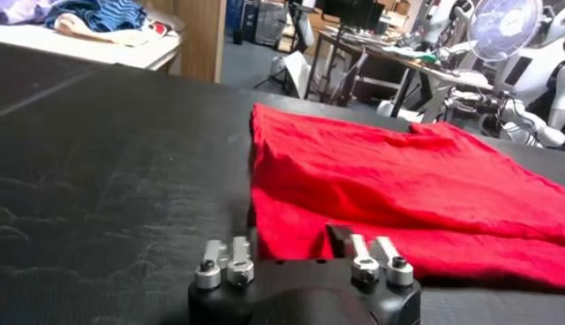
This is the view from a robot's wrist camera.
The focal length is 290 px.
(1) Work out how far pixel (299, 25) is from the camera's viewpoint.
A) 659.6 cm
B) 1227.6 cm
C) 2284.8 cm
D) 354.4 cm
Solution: D)
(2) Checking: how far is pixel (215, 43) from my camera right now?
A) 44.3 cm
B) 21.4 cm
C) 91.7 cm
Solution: C)
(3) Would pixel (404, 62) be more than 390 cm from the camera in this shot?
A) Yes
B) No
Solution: B)
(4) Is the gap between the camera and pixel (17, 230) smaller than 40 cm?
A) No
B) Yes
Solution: B)
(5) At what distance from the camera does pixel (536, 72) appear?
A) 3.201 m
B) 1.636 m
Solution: B)
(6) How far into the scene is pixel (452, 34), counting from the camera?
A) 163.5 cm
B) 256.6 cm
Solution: B)
